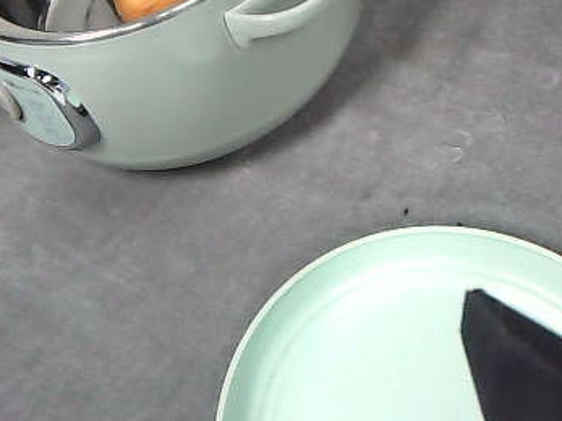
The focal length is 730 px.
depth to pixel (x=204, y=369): 0.392 meters
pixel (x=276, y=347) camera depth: 0.371 meters
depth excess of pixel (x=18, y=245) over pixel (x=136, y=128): 0.064 meters
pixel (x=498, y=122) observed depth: 0.429 meters
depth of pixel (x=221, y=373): 0.389 meters
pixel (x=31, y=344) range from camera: 0.421 meters
